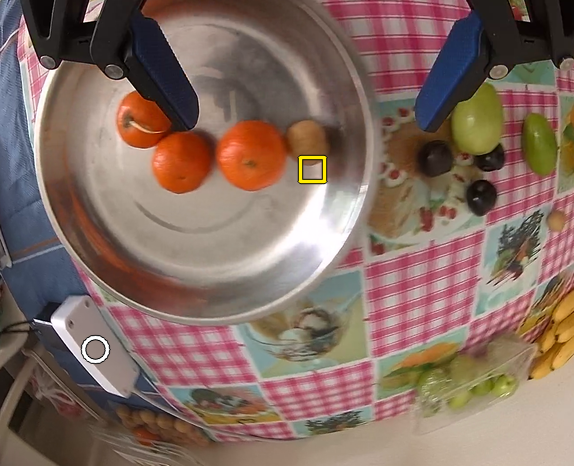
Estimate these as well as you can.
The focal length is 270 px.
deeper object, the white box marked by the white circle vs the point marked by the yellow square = white box marked by the white circle
